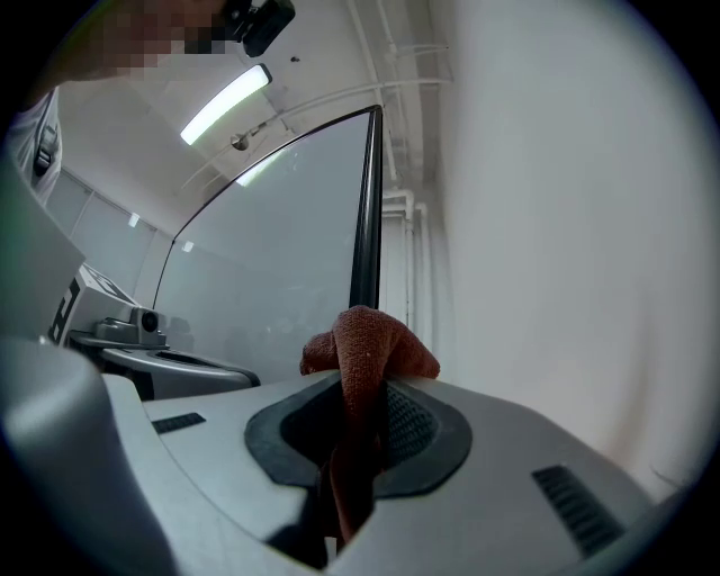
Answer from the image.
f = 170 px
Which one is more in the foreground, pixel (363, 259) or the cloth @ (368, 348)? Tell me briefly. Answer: It's the cloth @ (368, 348).
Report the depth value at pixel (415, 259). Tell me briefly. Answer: 192.9cm.
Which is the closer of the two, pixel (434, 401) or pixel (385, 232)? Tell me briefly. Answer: Pixel (434, 401) sits closer.
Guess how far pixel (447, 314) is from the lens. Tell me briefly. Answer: The camera is 167.5cm from pixel (447, 314).
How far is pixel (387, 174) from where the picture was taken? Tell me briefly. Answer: 206.7cm, roughly.
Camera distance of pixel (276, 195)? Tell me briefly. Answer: Roughly 23.6cm from the viewpoint.
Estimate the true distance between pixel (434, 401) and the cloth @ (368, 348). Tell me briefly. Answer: That's roughly 4.2cm.
